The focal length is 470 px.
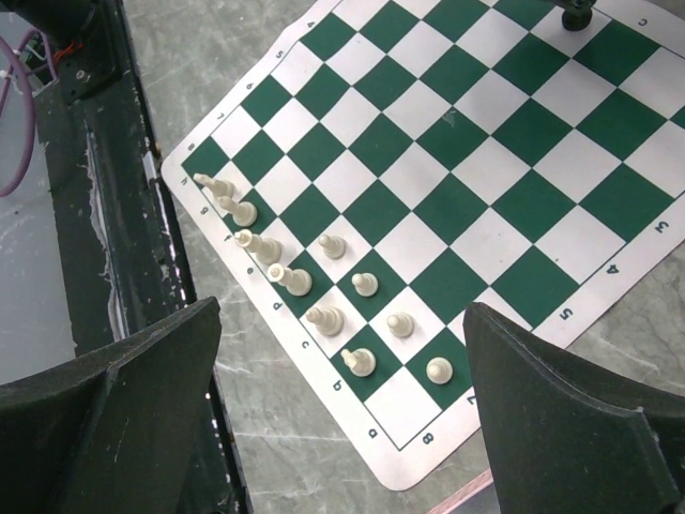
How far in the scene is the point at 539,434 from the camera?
0.282 feet

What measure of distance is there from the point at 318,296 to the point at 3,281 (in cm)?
34.0

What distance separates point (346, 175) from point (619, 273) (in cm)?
19.2

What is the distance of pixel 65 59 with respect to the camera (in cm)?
50.0

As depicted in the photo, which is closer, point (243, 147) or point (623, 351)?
point (623, 351)

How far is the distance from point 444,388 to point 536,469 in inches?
7.96

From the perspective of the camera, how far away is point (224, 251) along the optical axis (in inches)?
14.64

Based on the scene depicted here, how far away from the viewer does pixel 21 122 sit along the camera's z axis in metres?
0.514

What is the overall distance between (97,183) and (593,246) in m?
0.421

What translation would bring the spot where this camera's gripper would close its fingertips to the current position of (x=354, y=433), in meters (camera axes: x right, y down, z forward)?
(0.009, 0.095, 0.149)

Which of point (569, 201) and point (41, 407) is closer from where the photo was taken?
point (41, 407)

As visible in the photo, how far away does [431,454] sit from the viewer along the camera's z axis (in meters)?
0.278

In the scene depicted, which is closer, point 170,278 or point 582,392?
point 582,392

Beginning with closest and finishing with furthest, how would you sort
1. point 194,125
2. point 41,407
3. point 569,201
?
point 41,407
point 569,201
point 194,125

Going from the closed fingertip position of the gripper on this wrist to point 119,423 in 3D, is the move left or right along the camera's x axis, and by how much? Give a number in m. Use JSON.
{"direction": "left", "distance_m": 0.042}

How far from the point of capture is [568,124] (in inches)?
11.62

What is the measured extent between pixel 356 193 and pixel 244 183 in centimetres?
10.0

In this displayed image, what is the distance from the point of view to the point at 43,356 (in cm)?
41.5

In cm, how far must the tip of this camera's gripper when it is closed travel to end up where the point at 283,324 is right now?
19.4

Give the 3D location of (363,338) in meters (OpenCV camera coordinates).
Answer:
(0.014, 0.055, 0.311)

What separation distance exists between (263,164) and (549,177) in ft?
0.707

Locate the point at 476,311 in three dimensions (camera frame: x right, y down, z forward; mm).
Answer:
(39, 16, 135)

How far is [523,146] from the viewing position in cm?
30.3

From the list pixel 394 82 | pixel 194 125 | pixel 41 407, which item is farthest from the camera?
pixel 194 125

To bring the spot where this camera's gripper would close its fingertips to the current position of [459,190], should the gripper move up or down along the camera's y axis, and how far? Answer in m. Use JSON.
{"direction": "up", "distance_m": 0.063}

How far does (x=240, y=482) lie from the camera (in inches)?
12.71

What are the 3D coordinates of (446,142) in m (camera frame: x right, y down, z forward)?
(0.073, -0.080, 0.323)
